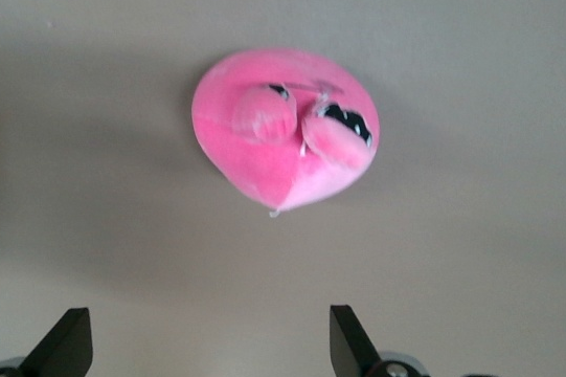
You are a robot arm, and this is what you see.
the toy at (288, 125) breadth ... 6 inches
